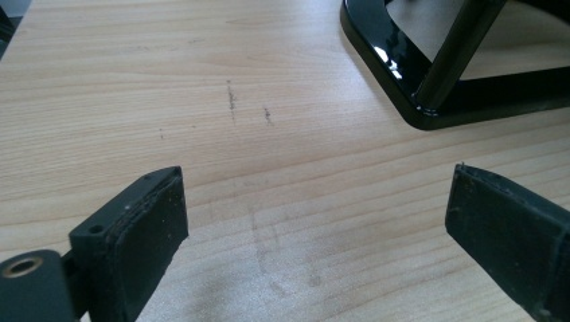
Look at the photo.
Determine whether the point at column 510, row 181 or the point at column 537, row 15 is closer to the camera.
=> The point at column 510, row 181
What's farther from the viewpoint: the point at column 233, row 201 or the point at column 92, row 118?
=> The point at column 92, row 118
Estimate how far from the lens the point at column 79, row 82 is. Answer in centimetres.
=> About 19.5 cm
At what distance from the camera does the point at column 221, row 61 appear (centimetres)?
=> About 21.7 cm
